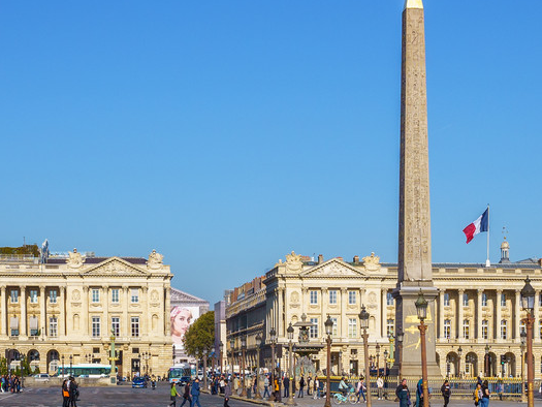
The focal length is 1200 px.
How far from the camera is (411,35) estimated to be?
4971cm

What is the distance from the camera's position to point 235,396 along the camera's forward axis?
77.7m

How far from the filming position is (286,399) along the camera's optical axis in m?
67.9

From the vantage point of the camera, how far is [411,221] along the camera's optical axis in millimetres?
50068

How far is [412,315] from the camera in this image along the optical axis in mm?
51090

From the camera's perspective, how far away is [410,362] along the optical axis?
5310 cm

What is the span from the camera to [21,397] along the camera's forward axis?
7548 centimetres

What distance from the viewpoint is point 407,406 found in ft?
128

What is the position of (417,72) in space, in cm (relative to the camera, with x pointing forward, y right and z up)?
(4973, 606, 538)

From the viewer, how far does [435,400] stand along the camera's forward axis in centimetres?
5847
